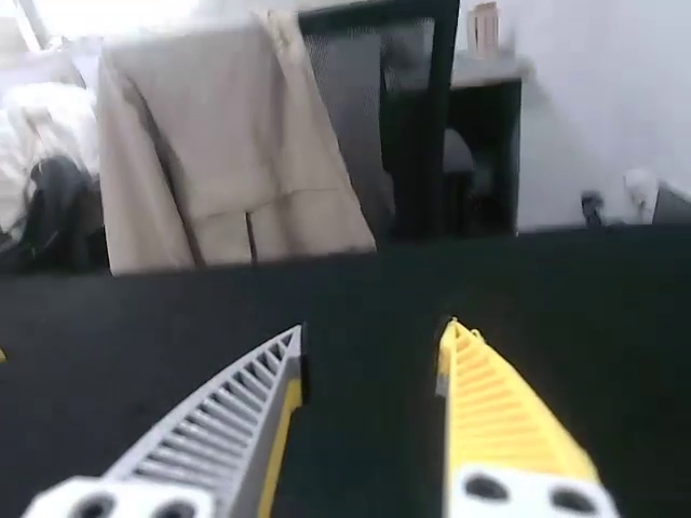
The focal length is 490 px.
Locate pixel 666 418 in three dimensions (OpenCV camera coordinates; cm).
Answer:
(18.3, 9.1, 27.0)

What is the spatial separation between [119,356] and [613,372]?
365 mm

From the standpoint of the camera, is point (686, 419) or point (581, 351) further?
point (581, 351)

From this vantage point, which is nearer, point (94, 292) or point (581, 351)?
point (581, 351)

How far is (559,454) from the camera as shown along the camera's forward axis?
8.1 centimetres

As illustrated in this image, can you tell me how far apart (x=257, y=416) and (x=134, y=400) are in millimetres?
304

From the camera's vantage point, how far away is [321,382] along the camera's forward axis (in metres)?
0.343

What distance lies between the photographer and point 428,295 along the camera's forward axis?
1.351 feet

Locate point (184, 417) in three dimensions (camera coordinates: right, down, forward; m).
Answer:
(-0.028, 0.030, 0.091)

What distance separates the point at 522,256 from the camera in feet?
1.440

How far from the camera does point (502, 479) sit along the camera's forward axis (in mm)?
74

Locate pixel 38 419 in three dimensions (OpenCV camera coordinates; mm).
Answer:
(-213, 120, 355)

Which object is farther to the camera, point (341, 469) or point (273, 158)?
point (273, 158)

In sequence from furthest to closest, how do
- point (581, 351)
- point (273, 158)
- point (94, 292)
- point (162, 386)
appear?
1. point (273, 158)
2. point (94, 292)
3. point (162, 386)
4. point (581, 351)

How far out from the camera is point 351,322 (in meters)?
0.397

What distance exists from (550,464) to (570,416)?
0.775 ft

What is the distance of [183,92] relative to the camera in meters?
0.523

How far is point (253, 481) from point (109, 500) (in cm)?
2.3

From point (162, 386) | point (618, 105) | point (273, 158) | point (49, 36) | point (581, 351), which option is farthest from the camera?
point (49, 36)

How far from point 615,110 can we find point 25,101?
85.1 cm

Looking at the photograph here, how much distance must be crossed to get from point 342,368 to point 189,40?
0.370 metres

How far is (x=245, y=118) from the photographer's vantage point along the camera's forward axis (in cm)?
53.5

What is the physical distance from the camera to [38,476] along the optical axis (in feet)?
1.010
